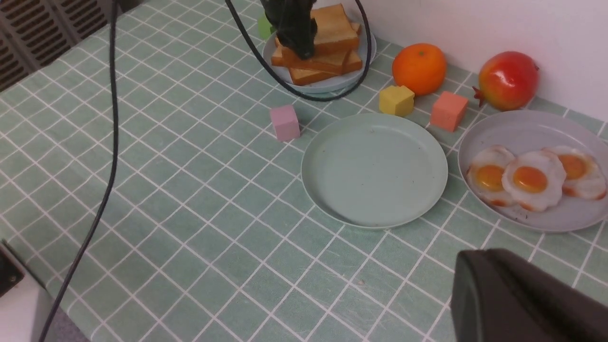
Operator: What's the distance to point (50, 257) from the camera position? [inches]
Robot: about 21.1 in
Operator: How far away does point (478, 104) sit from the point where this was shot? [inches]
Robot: about 24.7 in
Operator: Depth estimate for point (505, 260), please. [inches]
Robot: about 4.0 in
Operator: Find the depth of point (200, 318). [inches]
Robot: about 18.6 in
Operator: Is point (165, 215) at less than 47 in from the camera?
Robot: yes
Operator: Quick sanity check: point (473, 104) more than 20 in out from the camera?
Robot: yes
